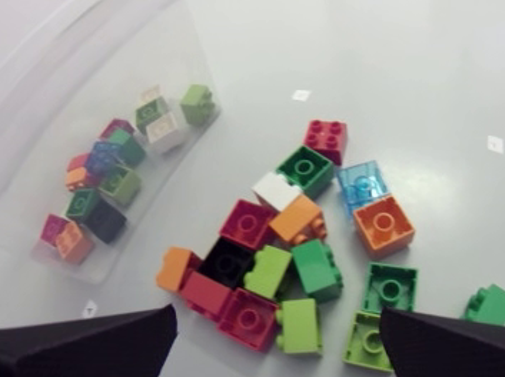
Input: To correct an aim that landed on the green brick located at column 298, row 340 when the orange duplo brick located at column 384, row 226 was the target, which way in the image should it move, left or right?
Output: right
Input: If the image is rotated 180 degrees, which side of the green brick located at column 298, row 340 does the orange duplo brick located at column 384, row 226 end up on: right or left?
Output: left
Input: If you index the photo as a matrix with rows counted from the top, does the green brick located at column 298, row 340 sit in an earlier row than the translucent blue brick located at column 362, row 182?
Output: no
